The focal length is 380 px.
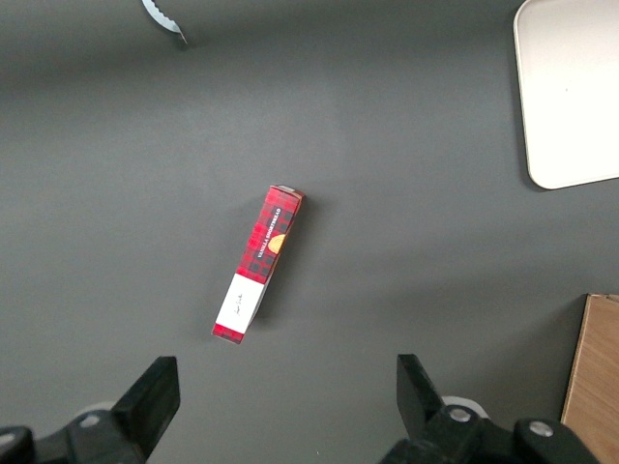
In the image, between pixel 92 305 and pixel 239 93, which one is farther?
pixel 92 305

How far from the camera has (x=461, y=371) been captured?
0.59 metres

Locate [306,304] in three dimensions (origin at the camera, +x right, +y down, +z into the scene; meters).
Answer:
(-0.009, 0.104, 0.574)

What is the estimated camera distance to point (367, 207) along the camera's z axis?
0.55m

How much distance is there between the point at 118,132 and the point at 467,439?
23.12 inches

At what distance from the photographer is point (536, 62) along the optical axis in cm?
51.2

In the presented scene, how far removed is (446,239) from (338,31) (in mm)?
330

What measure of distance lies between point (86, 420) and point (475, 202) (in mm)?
543

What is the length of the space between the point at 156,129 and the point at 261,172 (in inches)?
6.45

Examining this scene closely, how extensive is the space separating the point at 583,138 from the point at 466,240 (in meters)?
0.21

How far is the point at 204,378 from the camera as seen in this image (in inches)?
23.61

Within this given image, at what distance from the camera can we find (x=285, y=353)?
1.930 feet

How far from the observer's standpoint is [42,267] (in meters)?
0.57

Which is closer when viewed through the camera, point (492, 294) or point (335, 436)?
point (492, 294)

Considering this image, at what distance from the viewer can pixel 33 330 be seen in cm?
59.3

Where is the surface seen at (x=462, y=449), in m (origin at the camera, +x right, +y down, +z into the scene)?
(0.034, 0.049, 0.085)

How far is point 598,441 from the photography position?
21.04 inches

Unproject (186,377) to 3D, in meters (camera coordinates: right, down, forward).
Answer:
(-0.210, 0.234, 0.623)

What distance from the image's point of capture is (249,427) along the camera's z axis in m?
0.61

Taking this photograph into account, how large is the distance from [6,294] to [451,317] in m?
0.68

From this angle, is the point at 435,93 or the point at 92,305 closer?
the point at 435,93
